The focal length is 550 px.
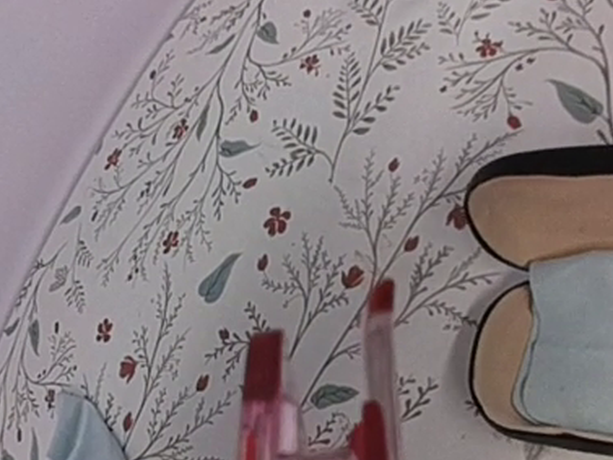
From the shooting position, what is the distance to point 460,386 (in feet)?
0.665

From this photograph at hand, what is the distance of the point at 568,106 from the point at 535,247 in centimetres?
8.8

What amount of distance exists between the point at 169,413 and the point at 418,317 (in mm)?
146

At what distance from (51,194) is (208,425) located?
0.974 feet

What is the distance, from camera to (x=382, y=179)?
10.43 inches

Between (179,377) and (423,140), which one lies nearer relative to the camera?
(423,140)

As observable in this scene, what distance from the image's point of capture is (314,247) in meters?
0.270

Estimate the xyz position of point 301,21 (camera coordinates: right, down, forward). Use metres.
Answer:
(-0.005, -0.140, 0.358)

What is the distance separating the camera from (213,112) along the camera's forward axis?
0.366 m

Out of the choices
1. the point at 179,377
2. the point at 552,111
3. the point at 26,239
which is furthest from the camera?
the point at 26,239

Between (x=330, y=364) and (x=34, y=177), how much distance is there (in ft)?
1.122

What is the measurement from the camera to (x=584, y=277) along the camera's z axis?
17.1 centimetres

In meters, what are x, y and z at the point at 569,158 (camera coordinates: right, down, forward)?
(0.073, -0.021, 0.143)

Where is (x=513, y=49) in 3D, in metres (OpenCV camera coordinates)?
(0.101, -0.092, 0.255)

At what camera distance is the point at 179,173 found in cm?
35.9

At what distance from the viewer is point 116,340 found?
1.081 ft

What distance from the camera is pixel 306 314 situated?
25.7 cm

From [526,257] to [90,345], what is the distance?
0.280m

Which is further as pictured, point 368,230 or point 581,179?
point 368,230

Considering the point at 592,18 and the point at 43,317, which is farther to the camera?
the point at 43,317

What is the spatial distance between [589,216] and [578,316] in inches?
1.57

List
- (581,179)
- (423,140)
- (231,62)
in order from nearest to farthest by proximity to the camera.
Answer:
(581,179)
(423,140)
(231,62)

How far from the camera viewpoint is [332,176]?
28.4 cm
